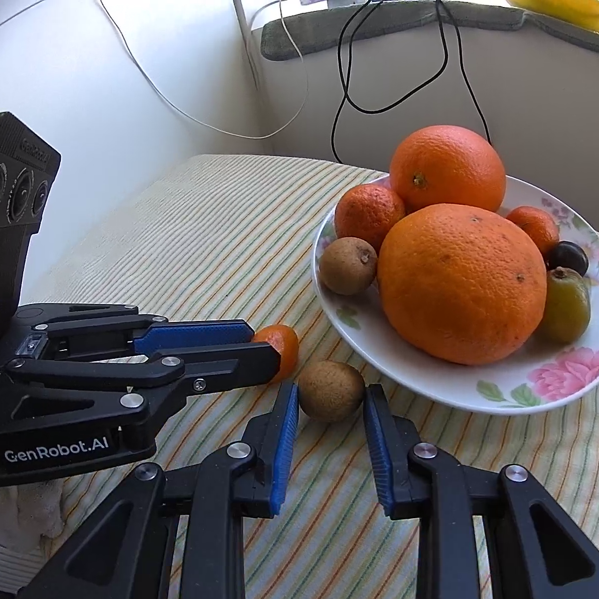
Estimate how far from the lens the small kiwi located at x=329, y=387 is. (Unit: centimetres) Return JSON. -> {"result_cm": 11.0}
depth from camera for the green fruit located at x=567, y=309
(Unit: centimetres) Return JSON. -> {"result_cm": 10.2}
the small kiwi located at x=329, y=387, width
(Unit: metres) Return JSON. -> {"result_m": 0.025}
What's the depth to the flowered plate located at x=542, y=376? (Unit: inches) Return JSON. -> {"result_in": 3.9}
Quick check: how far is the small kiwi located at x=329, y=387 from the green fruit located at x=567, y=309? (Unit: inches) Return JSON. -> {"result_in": 4.2}
